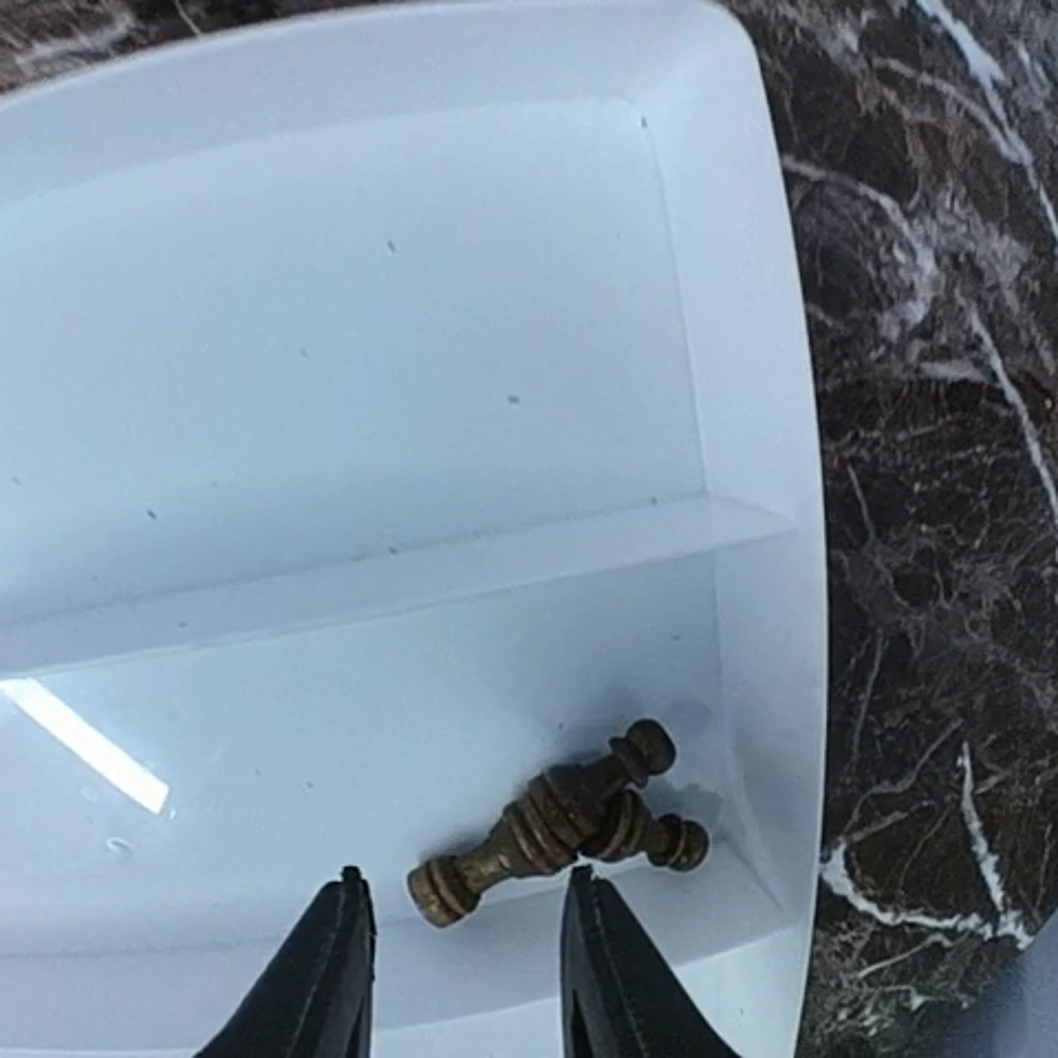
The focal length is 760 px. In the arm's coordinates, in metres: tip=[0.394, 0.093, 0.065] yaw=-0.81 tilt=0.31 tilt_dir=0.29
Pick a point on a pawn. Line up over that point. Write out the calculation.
Pawn: at (673, 843)
Spot straight below the gripper: (432, 763)
Gap right in the picture ≈ 0.048 m
Gap up in the picture ≈ -0.019 m
Picture right, in the arm's axes = (cos(yaw), sin(yaw)) = (cos(-0.81), sin(-0.81)) = (0.689, -0.724)
Picture up, in the arm's axes = (-sin(yaw), cos(yaw)) = (0.724, 0.689)
Move = gap right × picture right + gap up × picture up = 0.048 × (0.689, -0.724) + (-0.019) × (0.724, 0.689) = (0.019, -0.048) m
New position = tip + move = (0.394, 0.093) + (0.019, -0.048) = (0.413, 0.045) m
Length of the move = √(0.019² + (-0.048)²) = 0.052 m
Already lined up (within 0.02 m)? 0.052 ≥ 0.02, so no
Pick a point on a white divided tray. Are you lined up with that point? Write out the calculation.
White divided tray: at (296, 408)
Spot straight below the gripper: (432, 763)
Gap right in the picture ≈ -0.022 m
Gap up in the picture ≈ 0.067 m
Picture right, in the arm's axes = (cos(yaw), sin(yaw)) = (cos(-0.81), sin(-0.81)) = (0.689, -0.724)
Picture up, in the arm's axes = (-sin(yaw), cos(yaw)) = (0.724, 0.689)
Move = gap right × picture right + gap up × picture up = -0.022 × (0.689, -0.724) + 0.067 × (0.724, 0.689) = (0.033, 0.062) m
New position = tip + move = (0.394, 0.093) + (0.033, 0.062) = (0.427, 0.155) m
Length of the move = √(0.033² + 0.062²) = 0.070 m
Lined up (within 0.02 m)? 0.070 ≥ 0.02, so no
